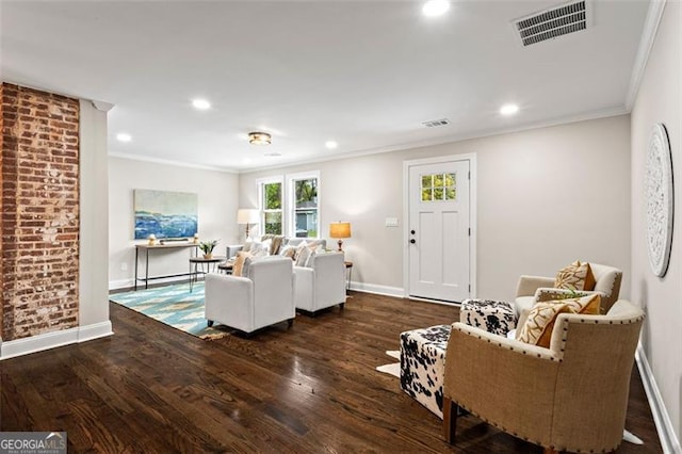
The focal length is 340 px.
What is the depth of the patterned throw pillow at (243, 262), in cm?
367.6
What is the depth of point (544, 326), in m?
1.606
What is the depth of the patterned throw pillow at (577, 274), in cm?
291.6
